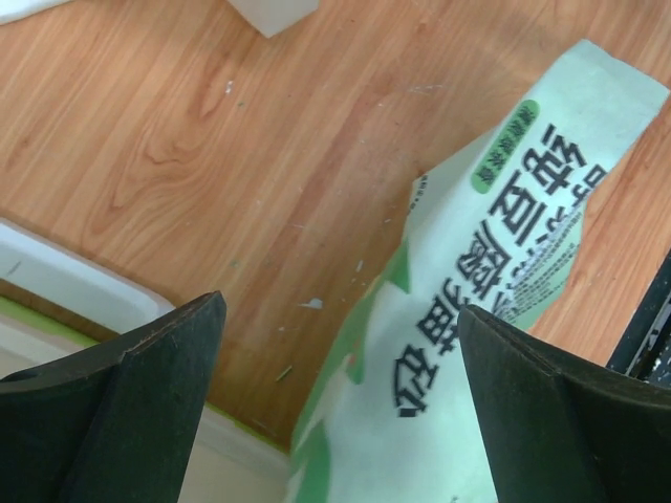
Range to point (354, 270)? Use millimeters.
About 292 mm from the camera.
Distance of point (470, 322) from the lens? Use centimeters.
Its depth is about 13 cm.
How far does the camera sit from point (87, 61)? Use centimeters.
Estimated at 27 cm.
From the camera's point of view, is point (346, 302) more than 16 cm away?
Yes
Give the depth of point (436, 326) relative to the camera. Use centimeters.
It's roughly 17 cm from the lens.
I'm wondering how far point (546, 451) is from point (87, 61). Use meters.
0.32 m
